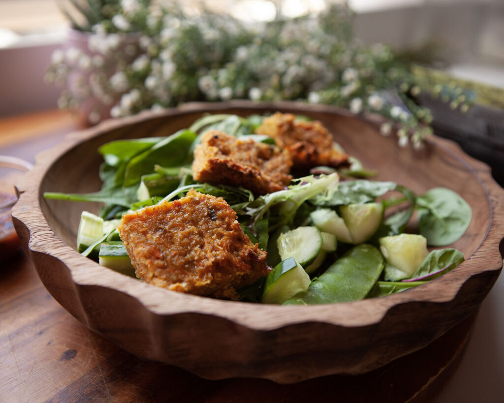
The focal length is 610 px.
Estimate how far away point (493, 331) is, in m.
0.292
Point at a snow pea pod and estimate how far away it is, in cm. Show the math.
Position in the image: (344, 278)
Endpoints: (285, 304), (382, 257)
Size in pixels = √((382 − 285)² + (304 − 257)²) = 108 px
Physical size ≈ 5.0 cm
Distance from the camera = focal length × physical size / size in pixels = 610 × 5.0 / 108 = 28.2 cm
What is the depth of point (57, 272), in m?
0.242
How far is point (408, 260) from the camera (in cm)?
29.7
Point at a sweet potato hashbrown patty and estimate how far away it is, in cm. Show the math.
Position in the image: (191, 247)
Endpoints: (119, 226), (267, 268)
Size in pixels = √((267 − 119)² + (268 − 226)²) = 154 px
Physical size ≈ 6.5 cm
Distance from the camera = focal length × physical size / size in pixels = 610 × 6.5 / 154 = 25.7 cm
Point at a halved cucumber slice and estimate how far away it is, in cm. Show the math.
Position in the image: (404, 252)
Endpoints: (380, 249), (427, 255)
Size in pixels = √((427 − 380)² + (255 − 249)²) = 47 px
Physical size ≈ 2.3 cm
Distance from the camera = focal length × physical size / size in pixels = 610 × 2.3 / 47 = 29.9 cm
